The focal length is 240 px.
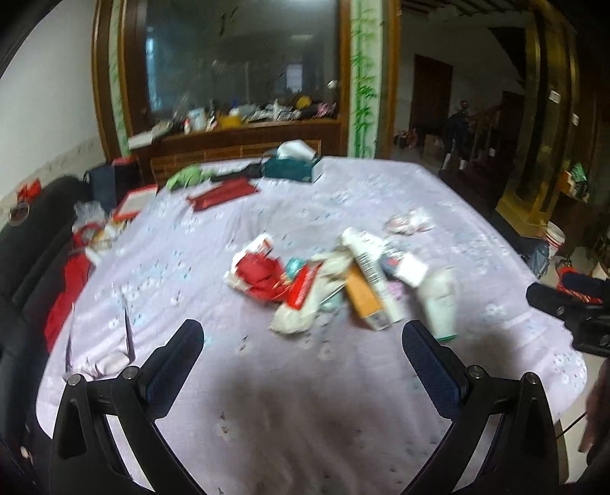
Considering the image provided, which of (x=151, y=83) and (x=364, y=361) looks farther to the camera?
(x=151, y=83)

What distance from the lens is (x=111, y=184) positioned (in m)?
0.901

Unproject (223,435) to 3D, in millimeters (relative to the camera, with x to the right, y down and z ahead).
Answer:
(-78, 178, 168)

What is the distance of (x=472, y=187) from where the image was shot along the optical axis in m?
2.313

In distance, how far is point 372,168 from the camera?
0.717 meters

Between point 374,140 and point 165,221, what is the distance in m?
1.240

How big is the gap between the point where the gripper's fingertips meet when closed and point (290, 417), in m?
0.138

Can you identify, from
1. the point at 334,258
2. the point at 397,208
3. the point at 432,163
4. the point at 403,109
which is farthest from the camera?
the point at 403,109

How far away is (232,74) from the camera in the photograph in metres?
0.952

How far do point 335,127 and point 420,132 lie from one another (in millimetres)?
3991

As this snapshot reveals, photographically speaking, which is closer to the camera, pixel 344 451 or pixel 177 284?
pixel 344 451

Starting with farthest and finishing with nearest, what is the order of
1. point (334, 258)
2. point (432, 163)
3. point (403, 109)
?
point (403, 109), point (432, 163), point (334, 258)

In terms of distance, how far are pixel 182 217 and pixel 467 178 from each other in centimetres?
332.4

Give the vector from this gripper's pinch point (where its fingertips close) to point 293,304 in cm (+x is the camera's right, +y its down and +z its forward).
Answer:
(-1.1, 2.1, 12.0)

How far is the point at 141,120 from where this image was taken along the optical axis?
1010mm

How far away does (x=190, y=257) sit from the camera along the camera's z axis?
0.375m

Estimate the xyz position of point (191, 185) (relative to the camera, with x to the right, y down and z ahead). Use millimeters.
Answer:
(-329, -198, 609)

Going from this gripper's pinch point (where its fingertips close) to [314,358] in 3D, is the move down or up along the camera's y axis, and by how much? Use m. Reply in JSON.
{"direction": "down", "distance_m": 0.081}

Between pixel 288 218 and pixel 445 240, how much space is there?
32.6 cm

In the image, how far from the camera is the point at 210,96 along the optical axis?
101.4cm

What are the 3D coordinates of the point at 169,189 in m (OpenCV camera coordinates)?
(-0.382, -0.181, 0.570)

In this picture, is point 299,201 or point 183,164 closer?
point 299,201

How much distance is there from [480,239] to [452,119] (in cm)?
305.6

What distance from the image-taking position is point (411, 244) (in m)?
0.399

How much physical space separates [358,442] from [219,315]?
0.738 feet

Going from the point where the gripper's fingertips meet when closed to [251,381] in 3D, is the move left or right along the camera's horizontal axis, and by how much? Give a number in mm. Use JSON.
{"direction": "left", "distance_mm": 55}

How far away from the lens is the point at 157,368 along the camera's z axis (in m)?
0.066
